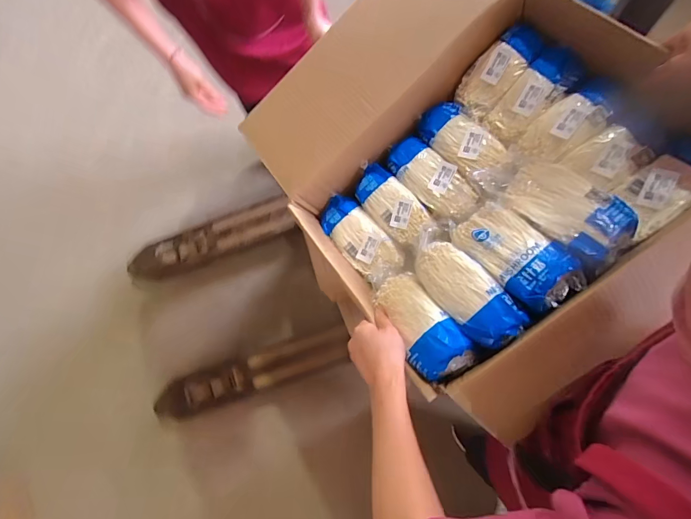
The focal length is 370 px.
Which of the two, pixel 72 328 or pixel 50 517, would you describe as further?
pixel 72 328

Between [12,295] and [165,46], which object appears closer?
[165,46]

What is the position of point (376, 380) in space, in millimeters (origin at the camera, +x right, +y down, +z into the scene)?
(38, 146, 444)

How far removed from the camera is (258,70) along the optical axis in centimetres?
100.0

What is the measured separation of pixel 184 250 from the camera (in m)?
1.401

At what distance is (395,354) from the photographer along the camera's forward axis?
46.1 cm

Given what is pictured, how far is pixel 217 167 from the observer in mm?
1536

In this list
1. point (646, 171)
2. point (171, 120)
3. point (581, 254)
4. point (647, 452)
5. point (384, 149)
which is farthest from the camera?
point (171, 120)

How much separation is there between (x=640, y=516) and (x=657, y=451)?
4.5 cm

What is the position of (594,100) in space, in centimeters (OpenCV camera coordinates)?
(35.4, -22.6, 52.3)

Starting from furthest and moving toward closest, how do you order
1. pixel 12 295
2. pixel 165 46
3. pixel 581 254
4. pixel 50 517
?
1. pixel 12 295
2. pixel 50 517
3. pixel 165 46
4. pixel 581 254

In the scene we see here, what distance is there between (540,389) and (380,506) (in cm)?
26.9

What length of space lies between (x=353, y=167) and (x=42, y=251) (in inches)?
61.45

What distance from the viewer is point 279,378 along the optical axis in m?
1.263

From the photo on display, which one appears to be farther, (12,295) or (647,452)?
(12,295)

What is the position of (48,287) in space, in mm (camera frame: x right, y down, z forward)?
(-1258, 117, 1558)

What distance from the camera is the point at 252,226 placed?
142.9cm

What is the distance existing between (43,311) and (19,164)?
1.975 ft

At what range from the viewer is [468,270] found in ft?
1.553

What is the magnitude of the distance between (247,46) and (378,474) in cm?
98.2

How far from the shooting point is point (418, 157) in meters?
0.617

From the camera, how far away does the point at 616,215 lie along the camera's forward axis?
0.427 metres

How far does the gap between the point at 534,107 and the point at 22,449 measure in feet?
6.594
